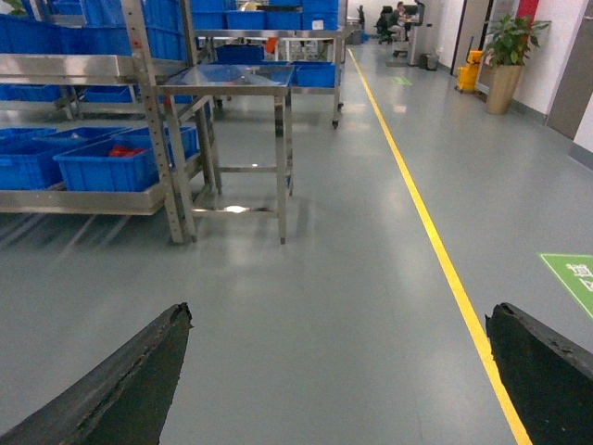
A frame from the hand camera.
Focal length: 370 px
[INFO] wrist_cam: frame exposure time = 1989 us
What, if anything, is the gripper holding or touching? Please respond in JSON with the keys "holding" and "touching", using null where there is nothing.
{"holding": null, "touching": null}
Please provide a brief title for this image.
Indoor Workspace with Storage Racks
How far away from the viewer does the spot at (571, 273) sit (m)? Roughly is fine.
1.7 m
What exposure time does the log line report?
The log line reports an exposure time of 1989 us.
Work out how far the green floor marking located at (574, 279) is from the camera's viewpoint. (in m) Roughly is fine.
1.7 m
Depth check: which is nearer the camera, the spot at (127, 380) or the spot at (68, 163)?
the spot at (127, 380)
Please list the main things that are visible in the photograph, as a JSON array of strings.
["blue plastic bins", "metal racks", "metal table", "grey floor", "yellow floor line", "green floor marking", "potted plant", "dark gripper fingers"]
